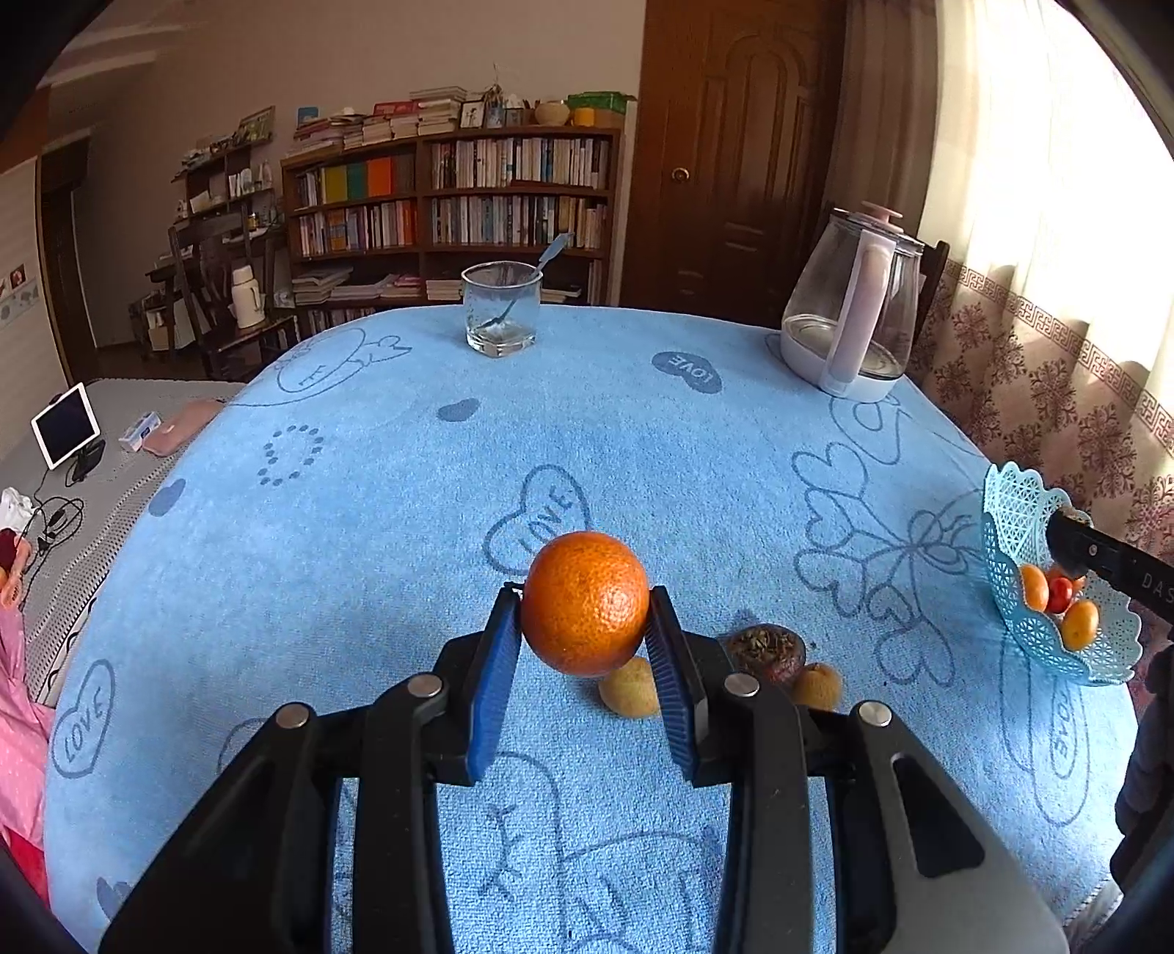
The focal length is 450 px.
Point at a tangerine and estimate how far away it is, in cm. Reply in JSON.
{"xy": [585, 597], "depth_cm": 10.4}
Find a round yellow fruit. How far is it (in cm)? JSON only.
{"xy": [625, 690], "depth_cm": 16.2}
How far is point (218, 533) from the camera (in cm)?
20.8
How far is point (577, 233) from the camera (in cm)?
164.2
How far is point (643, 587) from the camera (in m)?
0.112
